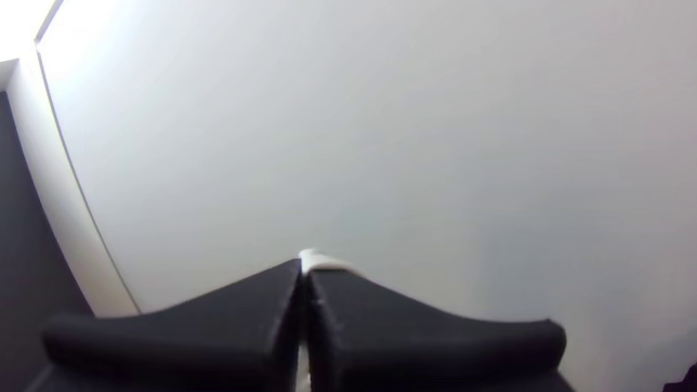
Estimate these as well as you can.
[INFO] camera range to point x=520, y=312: 52.3 cm
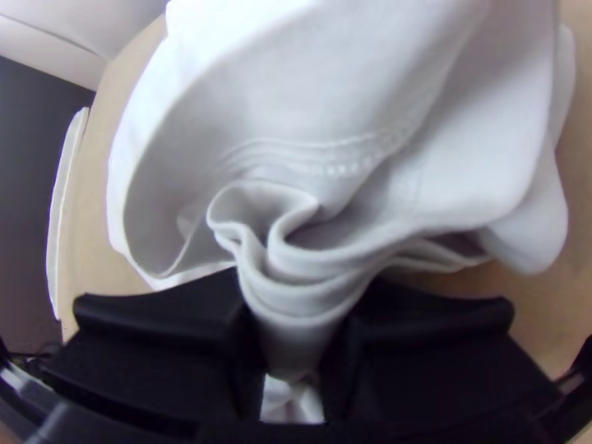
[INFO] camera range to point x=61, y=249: 41.9 cm
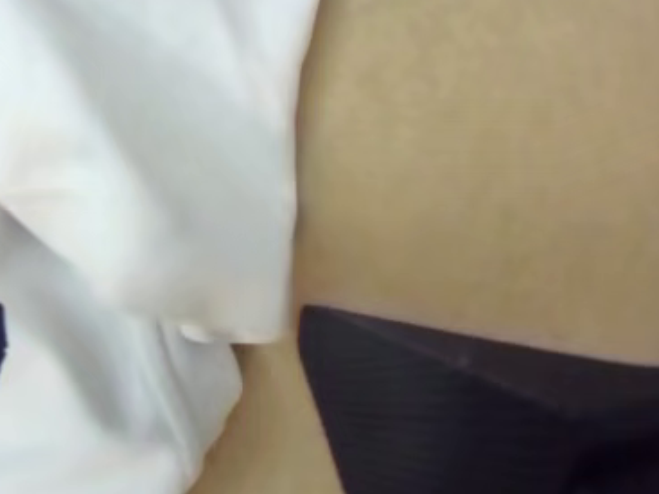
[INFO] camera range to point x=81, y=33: 16.8 cm
